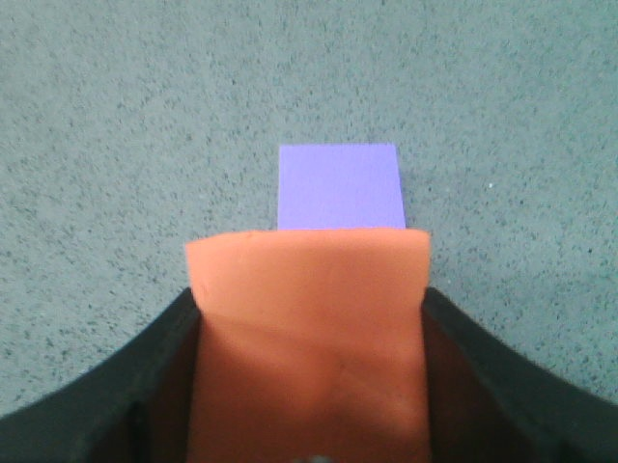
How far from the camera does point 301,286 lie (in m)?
0.107

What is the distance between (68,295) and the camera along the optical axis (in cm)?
27.2

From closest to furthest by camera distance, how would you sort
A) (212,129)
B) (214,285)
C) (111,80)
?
(214,285)
(212,129)
(111,80)

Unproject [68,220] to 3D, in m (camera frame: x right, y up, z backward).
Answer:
(-0.150, -0.006, -0.295)

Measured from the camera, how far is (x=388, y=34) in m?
0.371

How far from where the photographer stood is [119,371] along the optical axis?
80 millimetres

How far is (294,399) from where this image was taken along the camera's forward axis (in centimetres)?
10.3

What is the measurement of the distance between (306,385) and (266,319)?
0.016 m

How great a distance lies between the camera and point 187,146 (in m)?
0.321

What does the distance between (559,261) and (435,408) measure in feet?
0.707

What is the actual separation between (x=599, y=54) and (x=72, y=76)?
392 mm

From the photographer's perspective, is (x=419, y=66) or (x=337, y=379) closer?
(x=337, y=379)

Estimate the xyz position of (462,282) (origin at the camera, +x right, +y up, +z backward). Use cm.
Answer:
(8.7, -4.1, -27.2)

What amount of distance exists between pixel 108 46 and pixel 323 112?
0.177 metres

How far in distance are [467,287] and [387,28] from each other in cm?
21.6

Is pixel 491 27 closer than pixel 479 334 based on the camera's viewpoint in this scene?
No

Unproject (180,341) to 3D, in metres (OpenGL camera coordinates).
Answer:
(-0.025, -0.026, -0.093)

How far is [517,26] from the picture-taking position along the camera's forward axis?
37.2 centimetres

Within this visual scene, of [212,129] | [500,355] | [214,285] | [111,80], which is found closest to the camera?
[500,355]

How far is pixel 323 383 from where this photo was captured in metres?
0.104

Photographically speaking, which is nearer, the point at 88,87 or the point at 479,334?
the point at 479,334

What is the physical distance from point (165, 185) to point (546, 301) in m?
0.238

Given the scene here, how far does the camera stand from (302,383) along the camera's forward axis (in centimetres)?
10.4
